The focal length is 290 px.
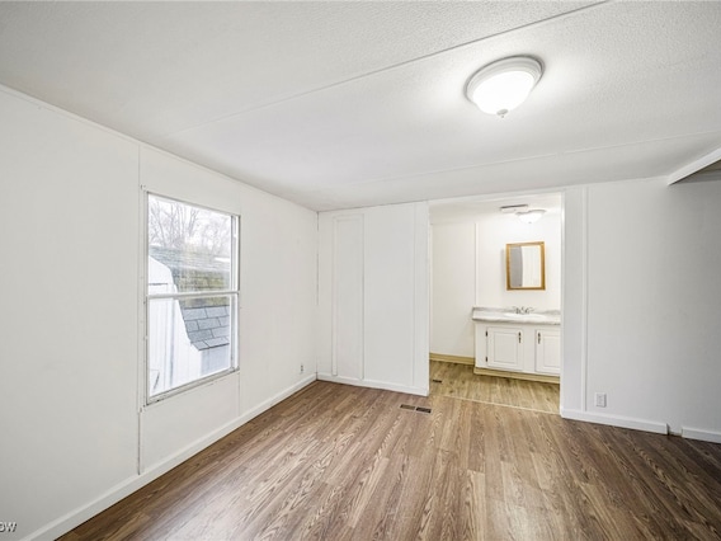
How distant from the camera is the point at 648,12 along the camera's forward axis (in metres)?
1.06

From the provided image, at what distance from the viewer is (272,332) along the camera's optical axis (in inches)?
131

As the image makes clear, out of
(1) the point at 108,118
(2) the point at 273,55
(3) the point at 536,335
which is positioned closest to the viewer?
(2) the point at 273,55

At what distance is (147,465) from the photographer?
6.67 ft

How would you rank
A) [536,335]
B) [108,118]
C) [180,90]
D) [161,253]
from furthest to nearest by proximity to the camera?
[536,335], [161,253], [108,118], [180,90]

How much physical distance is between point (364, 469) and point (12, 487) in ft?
6.57

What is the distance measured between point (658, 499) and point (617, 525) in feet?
1.60

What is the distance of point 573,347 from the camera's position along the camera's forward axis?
313 centimetres

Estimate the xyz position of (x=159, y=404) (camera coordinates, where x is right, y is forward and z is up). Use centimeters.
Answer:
(-149, 212, -99)

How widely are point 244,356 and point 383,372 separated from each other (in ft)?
6.00

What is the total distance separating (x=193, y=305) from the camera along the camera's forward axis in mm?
2459

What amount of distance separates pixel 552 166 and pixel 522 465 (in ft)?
8.04

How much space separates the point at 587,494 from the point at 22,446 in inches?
132

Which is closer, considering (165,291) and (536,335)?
(165,291)

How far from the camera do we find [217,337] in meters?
2.68

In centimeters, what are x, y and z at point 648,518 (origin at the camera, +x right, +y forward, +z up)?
(172, 183, -149)

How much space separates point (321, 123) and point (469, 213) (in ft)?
10.8

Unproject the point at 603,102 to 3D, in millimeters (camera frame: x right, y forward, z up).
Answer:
(1276, 1598, 888)

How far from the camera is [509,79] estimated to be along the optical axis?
51.7 inches

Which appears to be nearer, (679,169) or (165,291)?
(165,291)

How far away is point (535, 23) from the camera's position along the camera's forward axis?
1.09 meters

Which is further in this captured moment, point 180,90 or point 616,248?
point 616,248

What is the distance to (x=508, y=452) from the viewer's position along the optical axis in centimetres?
249
